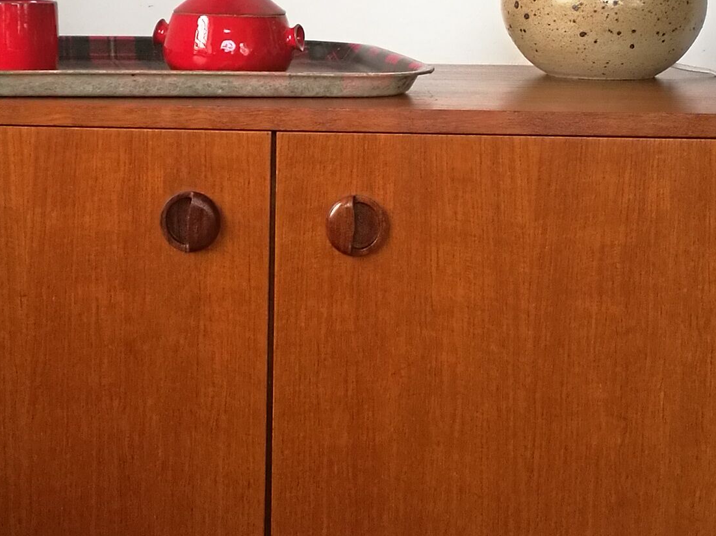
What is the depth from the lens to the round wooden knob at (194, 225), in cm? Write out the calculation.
Opposite edges: (190, 190), (190, 252)
Real span across the view ~ 5.1 cm
Span in pixels = 252 - 190 = 62 px
Focal length ~ 1650 px
Depth = focal length * real span / span in pixels = 1650 * 5.1 / 62 = 135.7 cm
